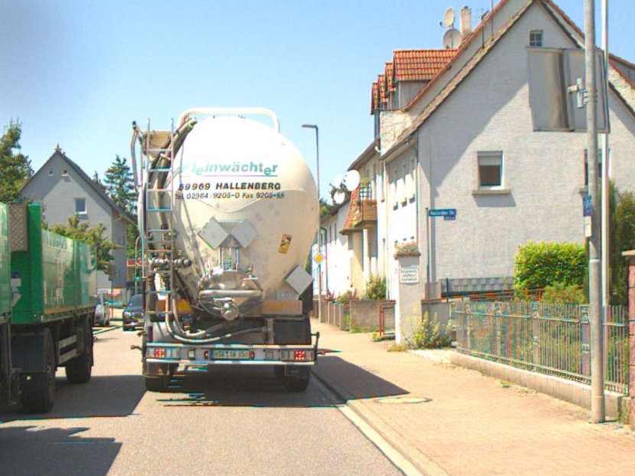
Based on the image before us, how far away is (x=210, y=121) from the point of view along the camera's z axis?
16530 millimetres

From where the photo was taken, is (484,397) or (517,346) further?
(517,346)

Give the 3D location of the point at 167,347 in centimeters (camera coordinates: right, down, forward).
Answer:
(-195, 136, 1597)

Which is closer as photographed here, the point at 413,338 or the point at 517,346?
the point at 517,346

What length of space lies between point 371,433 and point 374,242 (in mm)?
46102

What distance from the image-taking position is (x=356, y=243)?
2540 inches

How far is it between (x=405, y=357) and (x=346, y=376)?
5.61 meters

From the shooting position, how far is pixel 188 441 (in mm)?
12320

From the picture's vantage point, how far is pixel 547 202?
150ft

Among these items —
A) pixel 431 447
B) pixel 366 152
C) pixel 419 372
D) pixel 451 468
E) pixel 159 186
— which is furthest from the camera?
pixel 366 152

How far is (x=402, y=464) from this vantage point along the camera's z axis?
10998 millimetres

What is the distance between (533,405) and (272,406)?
11.1ft

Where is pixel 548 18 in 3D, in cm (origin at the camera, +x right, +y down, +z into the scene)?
(838, -758, 4609)

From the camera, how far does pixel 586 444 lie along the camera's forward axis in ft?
38.9

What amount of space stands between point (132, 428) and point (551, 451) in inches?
183

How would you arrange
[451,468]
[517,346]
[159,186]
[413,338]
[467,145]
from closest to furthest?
[451,468] < [159,186] < [517,346] < [413,338] < [467,145]

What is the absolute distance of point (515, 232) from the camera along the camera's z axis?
45.7 meters

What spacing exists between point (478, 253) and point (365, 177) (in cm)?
1503

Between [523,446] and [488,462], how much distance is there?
1132 millimetres

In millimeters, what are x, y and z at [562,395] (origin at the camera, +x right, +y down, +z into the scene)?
(3108, 1924, 15956)

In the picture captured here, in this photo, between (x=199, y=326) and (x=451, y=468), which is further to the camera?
(x=199, y=326)

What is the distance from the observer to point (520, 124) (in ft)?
151

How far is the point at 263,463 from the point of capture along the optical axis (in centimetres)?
1092
